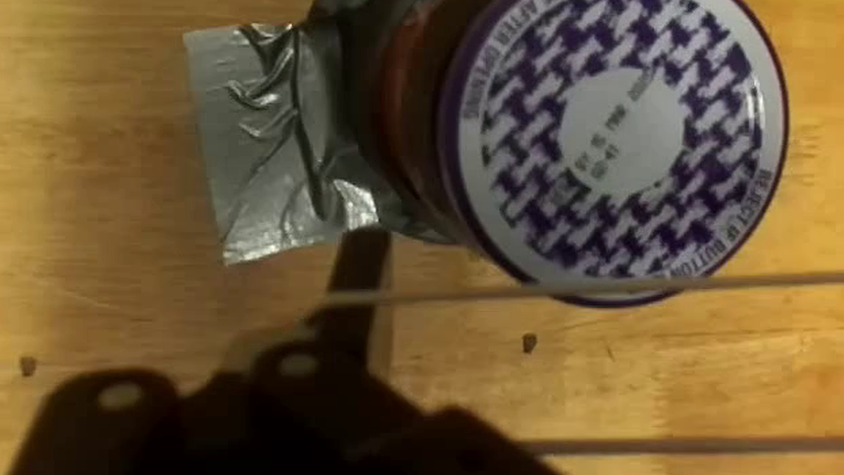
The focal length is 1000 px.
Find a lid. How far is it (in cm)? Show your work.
Location: (614, 91)
Edges: (440, 120), (786, 110)
Apparent span = √((786 - 440)² + (120 - 110)²) = 346 px
Actual span ≈ 6.4 cm
Distance = focal length × actual span / apparent span = 1000 × 6.4 / 346 = 18.5 cm
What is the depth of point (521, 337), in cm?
32.6
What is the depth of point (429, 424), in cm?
9.6
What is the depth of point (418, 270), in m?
0.31
